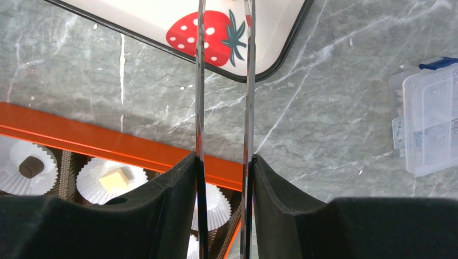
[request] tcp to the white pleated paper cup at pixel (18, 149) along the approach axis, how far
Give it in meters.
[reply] Looks like 0.080 m.
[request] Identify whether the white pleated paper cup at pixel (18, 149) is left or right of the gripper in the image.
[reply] Left, that's it.
